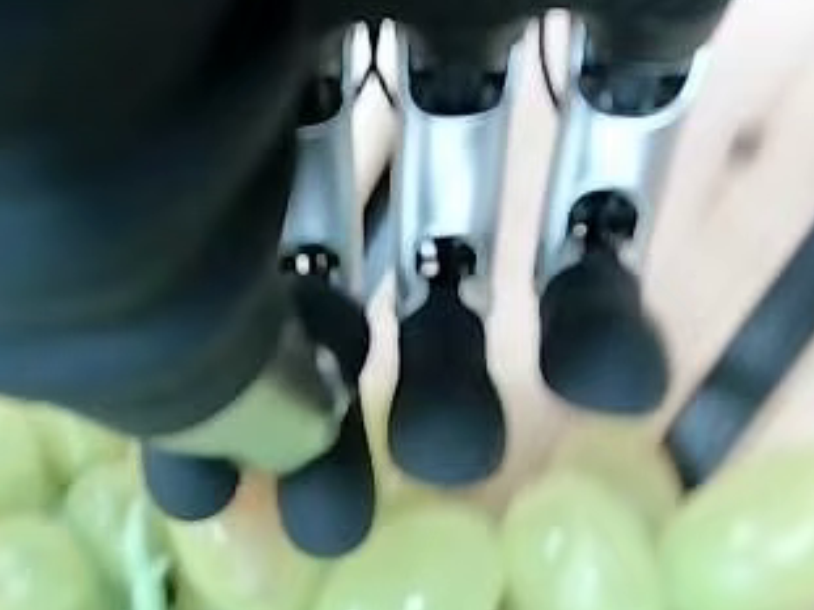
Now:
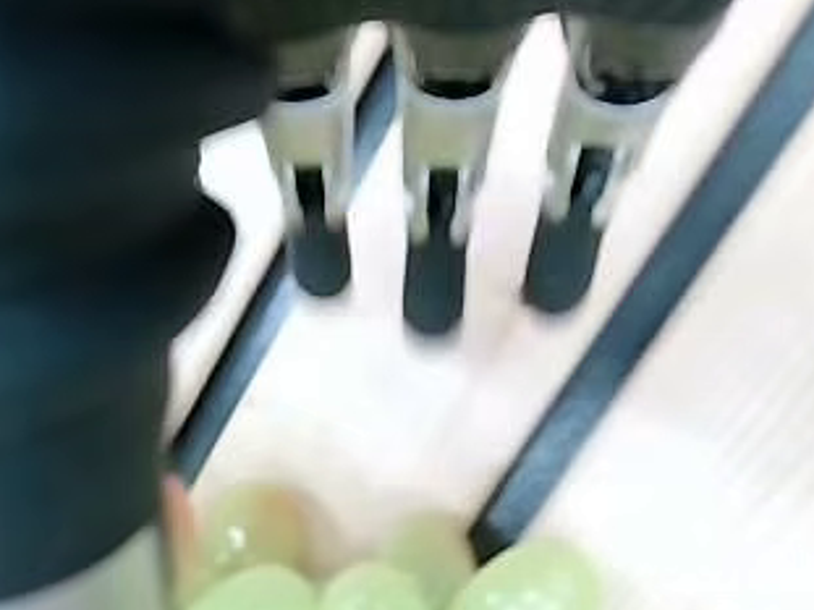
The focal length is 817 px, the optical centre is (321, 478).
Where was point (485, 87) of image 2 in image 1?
on the gripper
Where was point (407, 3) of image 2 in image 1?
on the gripper
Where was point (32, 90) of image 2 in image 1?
on the gripper
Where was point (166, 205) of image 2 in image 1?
on the gripper
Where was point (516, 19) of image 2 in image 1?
on the gripper
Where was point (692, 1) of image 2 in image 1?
on the gripper
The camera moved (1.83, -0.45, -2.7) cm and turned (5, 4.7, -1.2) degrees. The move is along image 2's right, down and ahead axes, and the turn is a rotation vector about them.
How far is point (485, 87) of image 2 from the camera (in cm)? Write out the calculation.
In image 1: it moves with the camera, so can't triangulate
Depth ≈ 11.5 cm
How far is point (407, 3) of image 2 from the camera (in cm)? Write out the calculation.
In image 1: it moves with the camera, so can't triangulate
Depth ≈ 7.0 cm
